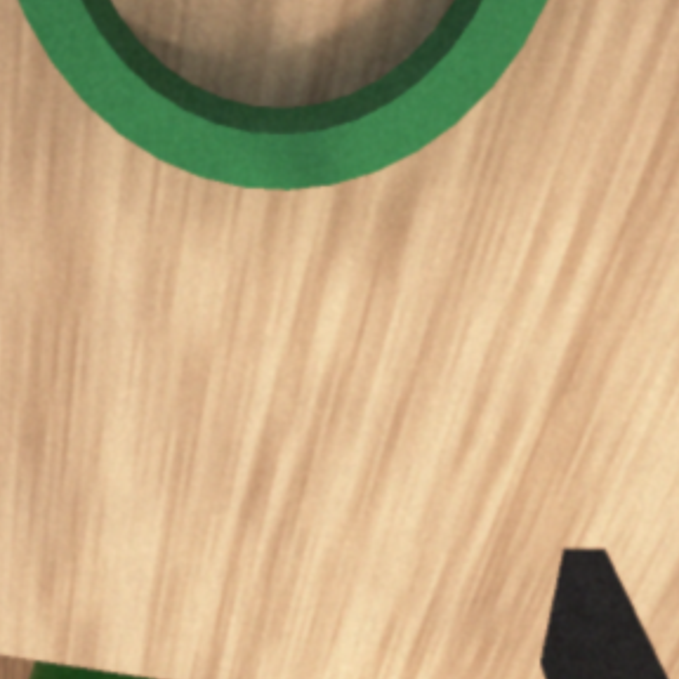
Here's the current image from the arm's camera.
Q: How far off is the surface at (111,265) from whoever took this picture? Roughly is fine.
A: 8 in
Q: depth from camera for the surface at (312,142)
Roughly is fine.
A: 7 in
Q: Give the depth of the surface at (465,232) relative to the camera. Roughly is fine.
A: 8 in
